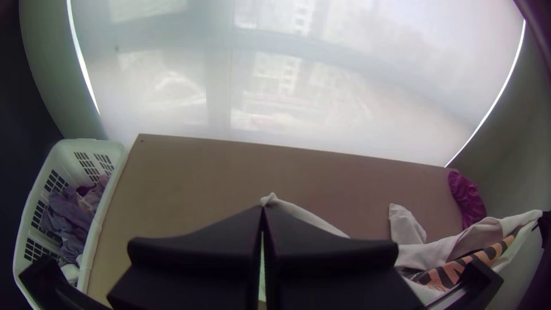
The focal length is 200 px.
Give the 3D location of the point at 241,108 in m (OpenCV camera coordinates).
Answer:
(-0.070, -0.178, 0.689)

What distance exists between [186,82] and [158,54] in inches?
5.62

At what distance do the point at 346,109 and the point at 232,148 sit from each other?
0.458 metres

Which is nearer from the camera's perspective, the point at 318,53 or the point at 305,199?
the point at 305,199

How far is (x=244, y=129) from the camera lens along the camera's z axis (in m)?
0.755

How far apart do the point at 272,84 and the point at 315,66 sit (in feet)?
0.504

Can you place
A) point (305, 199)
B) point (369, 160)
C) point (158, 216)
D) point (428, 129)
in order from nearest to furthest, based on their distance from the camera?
1. point (158, 216)
2. point (305, 199)
3. point (369, 160)
4. point (428, 129)

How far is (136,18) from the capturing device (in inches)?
15.64

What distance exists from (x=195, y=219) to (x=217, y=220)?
44mm

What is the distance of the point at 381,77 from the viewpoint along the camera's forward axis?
561 mm

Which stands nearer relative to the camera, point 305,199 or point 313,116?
point 305,199

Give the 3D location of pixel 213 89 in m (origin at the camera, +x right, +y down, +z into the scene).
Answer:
(-0.164, -0.234, 0.632)

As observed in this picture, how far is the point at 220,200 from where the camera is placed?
38.5cm

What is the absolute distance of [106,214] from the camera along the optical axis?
0.319m

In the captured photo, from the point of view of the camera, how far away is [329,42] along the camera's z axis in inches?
19.44

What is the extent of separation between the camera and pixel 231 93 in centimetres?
64.3

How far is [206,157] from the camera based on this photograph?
0.447m

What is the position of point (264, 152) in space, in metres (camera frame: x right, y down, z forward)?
(0.008, -0.015, 0.474)

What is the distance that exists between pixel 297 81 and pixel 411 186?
1.597 ft

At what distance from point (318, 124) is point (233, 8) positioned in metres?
0.508

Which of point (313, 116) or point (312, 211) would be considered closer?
point (312, 211)

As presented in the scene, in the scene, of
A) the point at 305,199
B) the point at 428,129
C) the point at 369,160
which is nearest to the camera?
the point at 305,199

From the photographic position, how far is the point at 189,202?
0.372 meters
